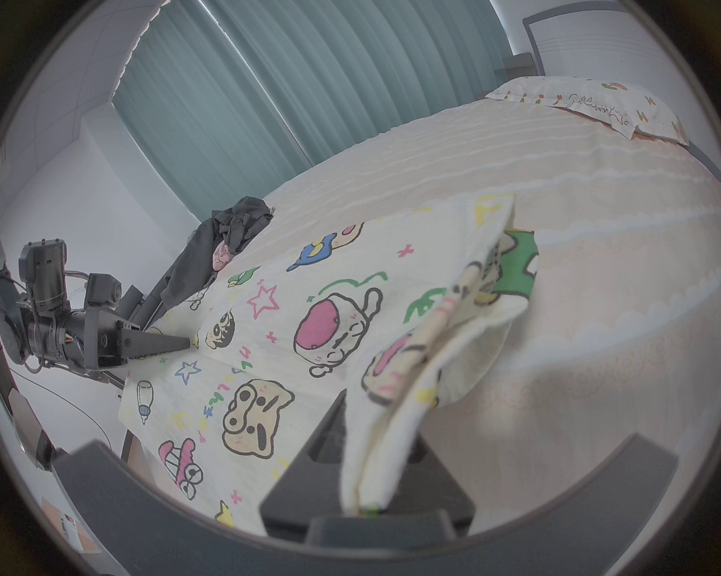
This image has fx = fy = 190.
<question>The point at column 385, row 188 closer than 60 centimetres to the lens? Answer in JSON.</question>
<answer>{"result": true}</answer>
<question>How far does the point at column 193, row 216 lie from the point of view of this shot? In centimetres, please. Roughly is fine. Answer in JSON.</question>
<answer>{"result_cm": 185}</answer>
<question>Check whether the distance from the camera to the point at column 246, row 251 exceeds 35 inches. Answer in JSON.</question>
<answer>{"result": false}</answer>
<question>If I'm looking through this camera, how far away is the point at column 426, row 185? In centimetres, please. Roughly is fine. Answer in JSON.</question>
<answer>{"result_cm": 22}</answer>
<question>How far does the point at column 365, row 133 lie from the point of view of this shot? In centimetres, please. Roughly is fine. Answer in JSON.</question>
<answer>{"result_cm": 115}</answer>
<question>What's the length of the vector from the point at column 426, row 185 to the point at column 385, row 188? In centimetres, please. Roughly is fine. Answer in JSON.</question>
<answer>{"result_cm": 7}</answer>
